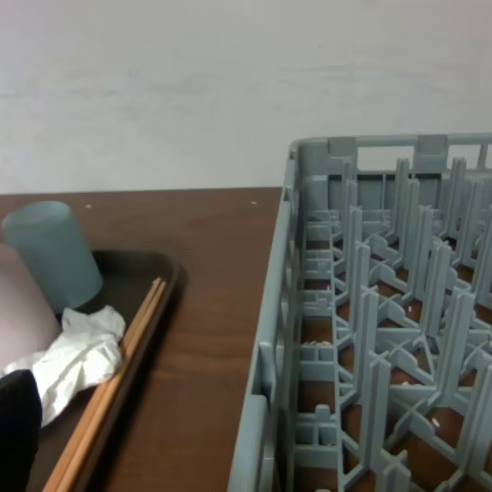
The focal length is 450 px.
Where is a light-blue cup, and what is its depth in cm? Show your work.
Location: (43, 231)
Edge pixels: (27, 205), (82, 302)
Size in pixels = √((82 - 27)² + (302 - 205)²) = 112 px
Actual size ≈ 9.8 cm
Distance = focal length · actual size / size in pixels = 450 · 9.8 / 112 = 39.4 cm
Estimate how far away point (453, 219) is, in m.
0.453
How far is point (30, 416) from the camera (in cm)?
8.4
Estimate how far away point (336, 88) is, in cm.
54.8
